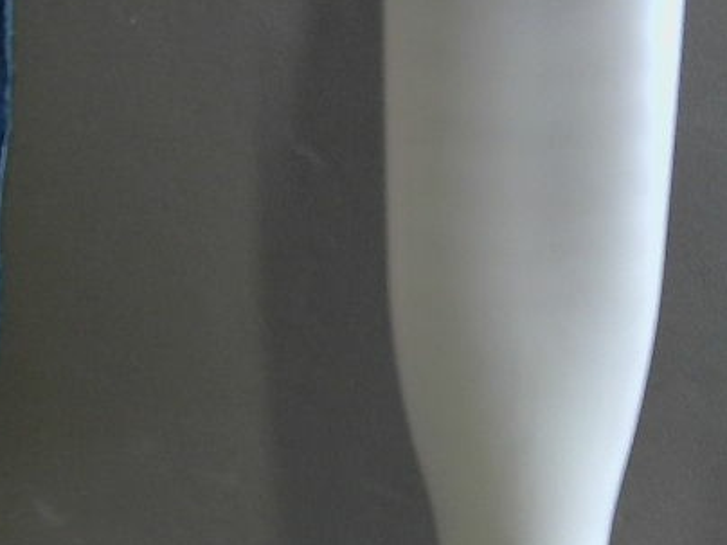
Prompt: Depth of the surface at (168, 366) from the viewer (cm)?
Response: About 21.0 centimeters.

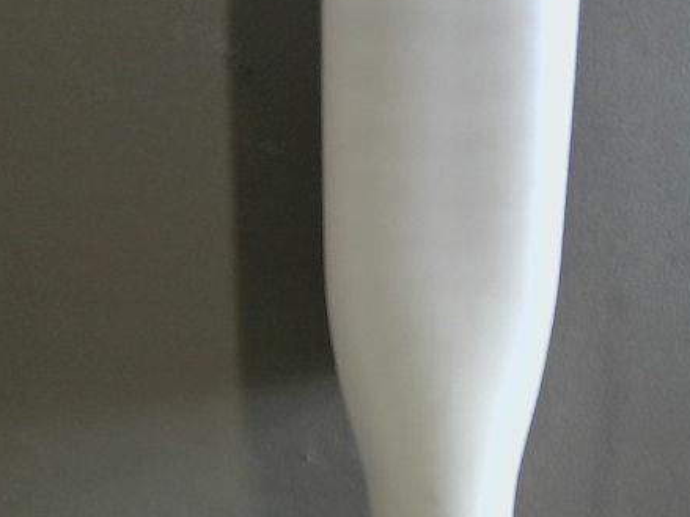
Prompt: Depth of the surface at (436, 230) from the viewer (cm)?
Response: About 13.3 centimeters.

